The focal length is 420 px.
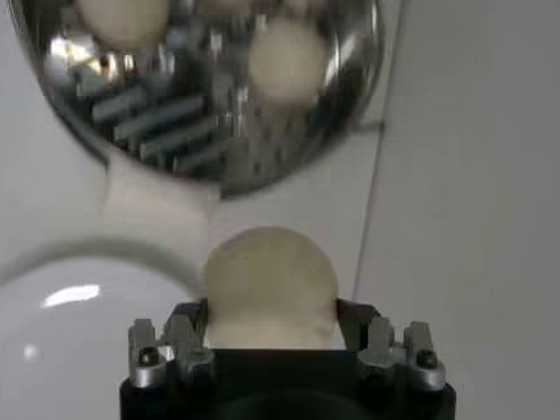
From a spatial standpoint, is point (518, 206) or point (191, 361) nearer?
point (191, 361)

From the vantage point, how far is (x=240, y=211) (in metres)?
0.527

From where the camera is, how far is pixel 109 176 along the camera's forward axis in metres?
0.475

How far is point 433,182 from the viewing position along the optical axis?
514 millimetres

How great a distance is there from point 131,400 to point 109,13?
0.329 metres

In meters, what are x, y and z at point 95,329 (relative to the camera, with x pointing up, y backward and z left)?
(-0.133, -0.451, 0.205)

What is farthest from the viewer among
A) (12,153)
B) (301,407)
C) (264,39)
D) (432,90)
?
(432,90)

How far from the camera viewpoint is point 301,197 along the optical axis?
1.839 feet

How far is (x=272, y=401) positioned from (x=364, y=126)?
515mm

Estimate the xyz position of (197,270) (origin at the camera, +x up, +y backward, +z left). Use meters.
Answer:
(-0.073, -0.501, 0.100)

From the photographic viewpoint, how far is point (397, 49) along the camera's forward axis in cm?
63.4

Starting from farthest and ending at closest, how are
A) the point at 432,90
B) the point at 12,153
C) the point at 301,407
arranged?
1. the point at 432,90
2. the point at 12,153
3. the point at 301,407

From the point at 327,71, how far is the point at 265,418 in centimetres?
31.3

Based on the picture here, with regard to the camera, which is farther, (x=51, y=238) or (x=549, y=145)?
(x=51, y=238)

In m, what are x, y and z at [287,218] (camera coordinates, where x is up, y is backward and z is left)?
(-0.011, -0.551, -0.009)

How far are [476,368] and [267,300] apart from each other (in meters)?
0.287

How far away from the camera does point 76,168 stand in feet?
1.516

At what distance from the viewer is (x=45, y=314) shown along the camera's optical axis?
434mm

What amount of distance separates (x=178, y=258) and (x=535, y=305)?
0.358 meters

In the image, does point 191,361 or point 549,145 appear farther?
point 549,145

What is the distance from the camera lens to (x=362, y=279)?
1.914 feet

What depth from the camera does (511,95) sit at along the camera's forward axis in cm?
41.9

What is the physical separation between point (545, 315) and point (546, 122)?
0.541 feet
